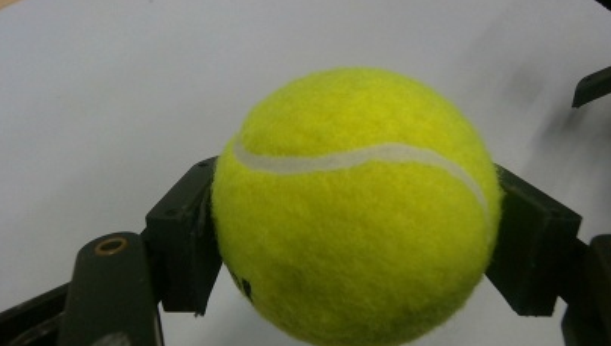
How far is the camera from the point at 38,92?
212 millimetres

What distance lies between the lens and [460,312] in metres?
0.21

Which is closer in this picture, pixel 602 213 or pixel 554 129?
pixel 602 213

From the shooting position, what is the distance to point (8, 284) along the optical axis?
172 mm

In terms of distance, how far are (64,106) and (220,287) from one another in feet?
0.51

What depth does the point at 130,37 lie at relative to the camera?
0.24 m

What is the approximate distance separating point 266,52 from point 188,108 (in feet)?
0.25

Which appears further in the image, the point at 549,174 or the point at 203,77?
the point at 549,174

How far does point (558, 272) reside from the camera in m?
0.07

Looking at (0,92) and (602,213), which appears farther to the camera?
(602,213)

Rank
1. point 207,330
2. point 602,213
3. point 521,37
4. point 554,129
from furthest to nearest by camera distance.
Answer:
point 521,37 → point 554,129 → point 602,213 → point 207,330

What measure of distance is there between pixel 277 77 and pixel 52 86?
0.15 meters

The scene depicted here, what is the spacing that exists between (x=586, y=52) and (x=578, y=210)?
18.4cm

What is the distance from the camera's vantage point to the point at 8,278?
17.3 cm

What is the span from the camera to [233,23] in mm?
261

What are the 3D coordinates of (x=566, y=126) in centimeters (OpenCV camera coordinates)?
(23.2, -4.2, 28.7)

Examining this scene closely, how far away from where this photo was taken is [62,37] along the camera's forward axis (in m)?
0.23

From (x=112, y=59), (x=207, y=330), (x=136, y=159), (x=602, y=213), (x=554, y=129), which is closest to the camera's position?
(x=207, y=330)

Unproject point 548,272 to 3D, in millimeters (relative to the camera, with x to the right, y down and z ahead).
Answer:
(52, 22, 70)

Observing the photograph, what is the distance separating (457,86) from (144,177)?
256 mm

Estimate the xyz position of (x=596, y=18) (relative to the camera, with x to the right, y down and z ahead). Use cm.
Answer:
(31.6, -16.8, 35.1)

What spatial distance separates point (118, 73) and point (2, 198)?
10.2 cm

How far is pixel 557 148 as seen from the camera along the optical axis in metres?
0.28
